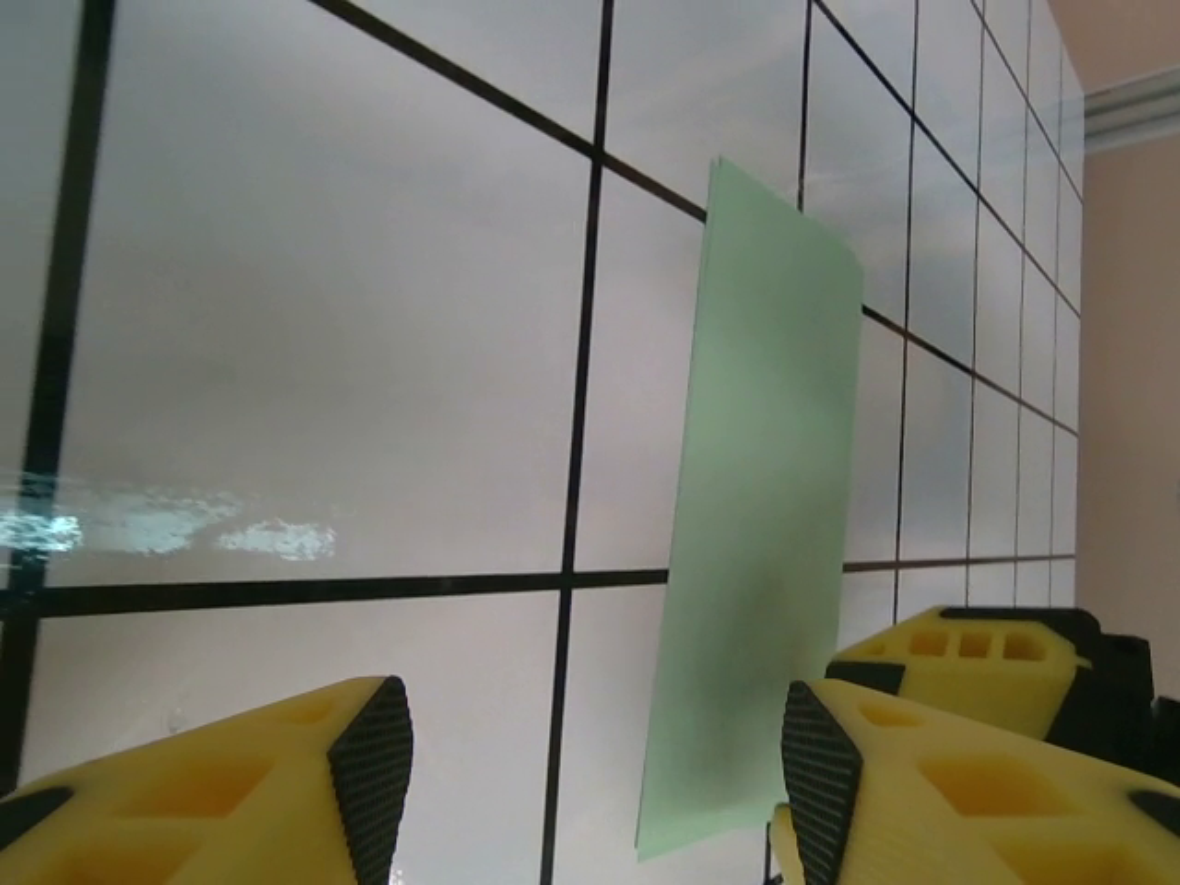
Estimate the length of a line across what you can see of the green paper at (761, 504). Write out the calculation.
True span ≈ 19.7 cm
Edge pixels: (725, 830), (795, 209)
Span in the image = sqrt((795 - 725)^2 + (830 - 209)^2) = 625 px
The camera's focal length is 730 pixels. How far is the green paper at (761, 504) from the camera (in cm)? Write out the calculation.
Distance = focal length * true span / span in the image = 730 * 19.7 / 625 = 23.0 cm
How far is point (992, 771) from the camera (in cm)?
6.9
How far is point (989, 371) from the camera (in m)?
0.41
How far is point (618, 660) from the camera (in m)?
0.18
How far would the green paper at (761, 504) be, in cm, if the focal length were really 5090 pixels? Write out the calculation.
Distance = focal length * true span / span in the image = 5090 * 19.7 / 625 = 160.4 cm
